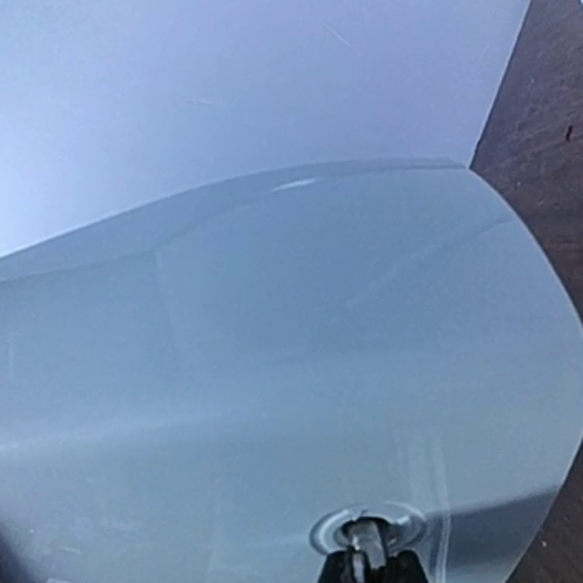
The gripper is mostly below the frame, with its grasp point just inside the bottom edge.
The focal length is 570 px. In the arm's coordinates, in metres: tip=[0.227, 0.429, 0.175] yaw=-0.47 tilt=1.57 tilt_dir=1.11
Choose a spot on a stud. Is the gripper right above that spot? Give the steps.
Stud: at (364, 529)
Going straight down, the gripper lands at: (374, 573)
Gap right in the picture ≈ 0.012 m
Gap up in the picture ≈ -0.001 m
Picture right, in the arm's axes = (cos(yaw), sin(yaw)) = (cos(-0.47), sin(-0.47)) = (0.892, -0.453)
Picture up, in the arm's axes = (-sin(yaw), cos(yaw)) = (0.453, 0.892)
Move = gap right × picture right + gap up × picture up = 0.012 × (0.892, -0.453) + (-0.001) × (0.453, 0.892) = (0.010, -0.006) m
New position = tip + move = (0.227, 0.429) + (0.010, -0.006) = (0.237, 0.423) m
Distance to move = √(0.010² + (-0.006)²) = 0.012 m
Lined up (within 0.02 m)? 0.012 < 0.02, so yes
